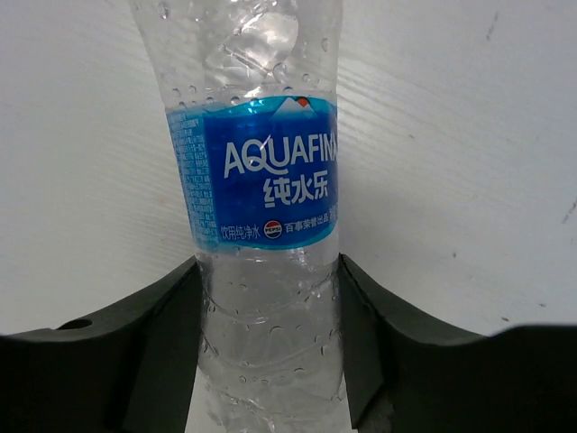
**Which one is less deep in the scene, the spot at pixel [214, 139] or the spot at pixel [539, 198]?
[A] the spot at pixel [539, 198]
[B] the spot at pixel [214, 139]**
B

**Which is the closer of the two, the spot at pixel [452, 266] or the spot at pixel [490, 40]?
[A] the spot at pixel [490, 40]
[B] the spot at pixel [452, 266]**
A

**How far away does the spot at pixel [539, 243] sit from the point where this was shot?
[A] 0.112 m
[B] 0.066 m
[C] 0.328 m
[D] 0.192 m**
D

